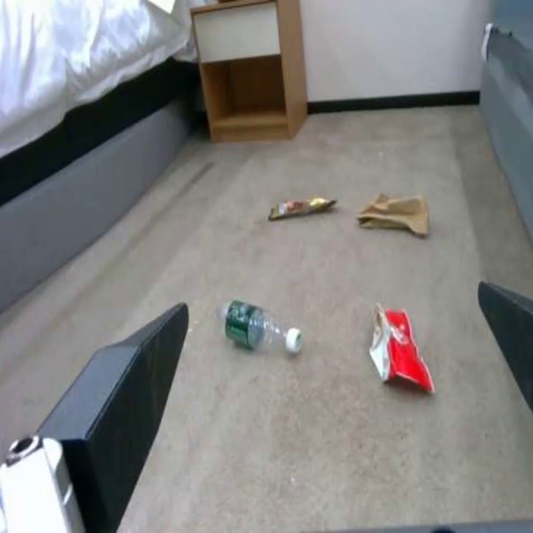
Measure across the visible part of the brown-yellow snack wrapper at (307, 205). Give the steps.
Actual size ≈ 20.2 cm
Edge pixels: (270, 212), (336, 201)
Size in the image = √((336 - 270)² + (212 - 201)²) = 67 px
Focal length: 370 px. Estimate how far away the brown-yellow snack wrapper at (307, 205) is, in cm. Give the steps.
Distance = focal length × actual size / size in the image = 370 × 20.2 / 67 = 111.6 cm
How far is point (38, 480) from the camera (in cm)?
6.3
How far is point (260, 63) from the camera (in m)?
1.727
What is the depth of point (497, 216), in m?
0.953
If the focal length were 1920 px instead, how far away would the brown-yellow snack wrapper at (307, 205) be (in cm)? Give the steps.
Distance = focal length × actual size / size in the image = 1920 × 20.2 / 67 = 578.9 cm
